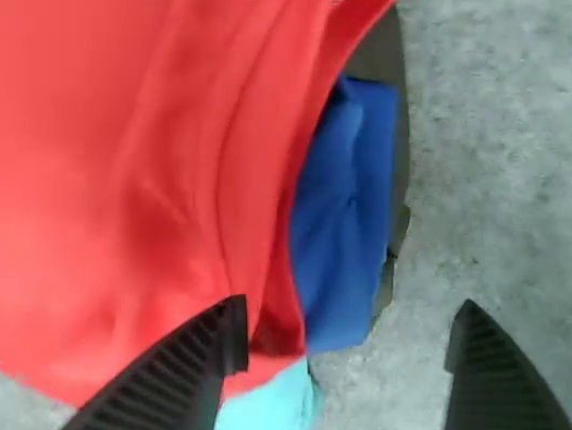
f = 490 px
### the depth at the point at [518, 167]? Tell me briefly.
The point at [518, 167] sits 199 millimetres from the camera.

### From this vantage point, how far off is the point at [571, 158]? Use a full sentence.
The estimated depth of the point at [571, 158] from the camera is 194 millimetres.

### what is distance of the point at [308, 408] to the camera
Use a full sentence.
Relative to the camera, the point at [308, 408] sits at a depth of 203 millimetres.

### Estimate the camera's range to the point at [290, 160]. Use a full sentence.
The distance from the camera to the point at [290, 160] is 139 millimetres.

### What depth does the camera see the point at [504, 135] at? Use a full sentence.
Judging by eye, the point at [504, 135] is 197 millimetres from the camera.

